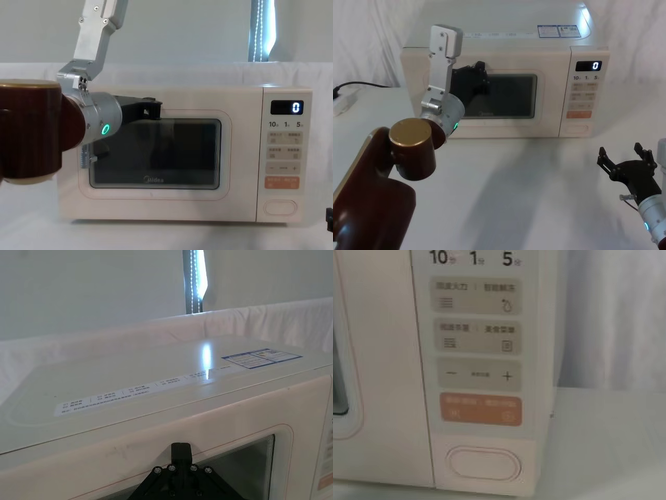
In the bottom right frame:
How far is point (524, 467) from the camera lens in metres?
0.296

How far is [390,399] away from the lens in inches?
11.62

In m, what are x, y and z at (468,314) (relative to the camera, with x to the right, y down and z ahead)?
(-0.019, -0.038, 0.258)

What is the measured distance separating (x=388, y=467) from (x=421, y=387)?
8.1 centimetres

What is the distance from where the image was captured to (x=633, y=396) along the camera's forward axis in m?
0.506

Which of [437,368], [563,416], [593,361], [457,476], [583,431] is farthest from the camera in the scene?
[593,361]

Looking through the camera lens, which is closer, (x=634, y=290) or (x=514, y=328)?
(x=514, y=328)

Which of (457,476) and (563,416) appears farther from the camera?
(563,416)

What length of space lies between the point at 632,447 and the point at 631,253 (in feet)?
0.933

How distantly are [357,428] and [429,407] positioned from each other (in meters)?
0.064

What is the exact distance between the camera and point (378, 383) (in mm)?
293

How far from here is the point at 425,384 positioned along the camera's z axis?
0.284 meters

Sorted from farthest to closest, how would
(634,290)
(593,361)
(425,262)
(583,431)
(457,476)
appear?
(593,361) → (634,290) → (583,431) → (457,476) → (425,262)

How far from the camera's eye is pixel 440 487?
318 millimetres

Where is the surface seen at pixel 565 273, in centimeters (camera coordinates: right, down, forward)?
(9.3, -14.3, 55.9)

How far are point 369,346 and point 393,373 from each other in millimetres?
24

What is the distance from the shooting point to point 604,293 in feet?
1.842

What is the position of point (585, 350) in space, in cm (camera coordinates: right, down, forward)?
(13.1, -3.6, 59.6)

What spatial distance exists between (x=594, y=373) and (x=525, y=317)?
0.378 metres

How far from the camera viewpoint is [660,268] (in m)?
0.536

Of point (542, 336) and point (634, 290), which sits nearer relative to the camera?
point (542, 336)

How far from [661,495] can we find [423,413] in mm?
210

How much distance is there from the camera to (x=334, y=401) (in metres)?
0.311
